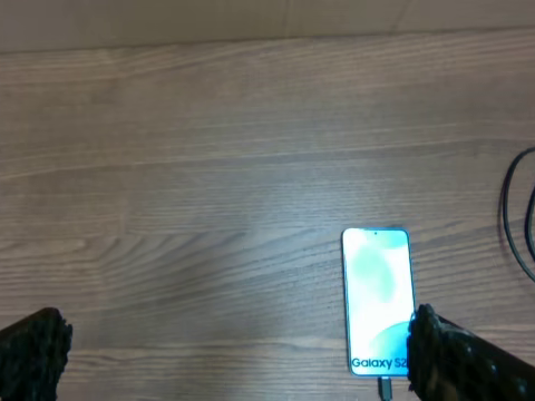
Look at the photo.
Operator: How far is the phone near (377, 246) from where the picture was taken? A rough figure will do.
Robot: Approximately 41 cm.
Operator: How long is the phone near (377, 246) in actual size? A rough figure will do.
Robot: It measures roughly 16 cm.
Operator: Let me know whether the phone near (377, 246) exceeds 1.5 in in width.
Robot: Yep.
